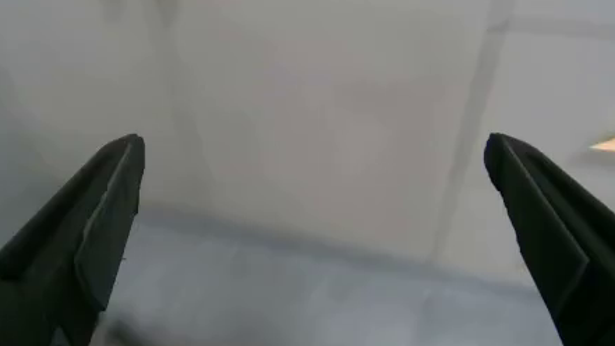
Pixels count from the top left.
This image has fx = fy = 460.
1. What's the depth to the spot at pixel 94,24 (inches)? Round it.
About 25 in.
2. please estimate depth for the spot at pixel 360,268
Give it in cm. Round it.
Its depth is about 87 cm.
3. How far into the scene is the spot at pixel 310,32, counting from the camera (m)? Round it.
Looks like 0.56 m.
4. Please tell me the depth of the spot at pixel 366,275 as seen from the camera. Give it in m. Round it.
About 0.86 m.
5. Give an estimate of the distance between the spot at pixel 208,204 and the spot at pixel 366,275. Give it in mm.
Around 335 mm, point to point.
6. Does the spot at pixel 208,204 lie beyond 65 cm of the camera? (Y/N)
Y
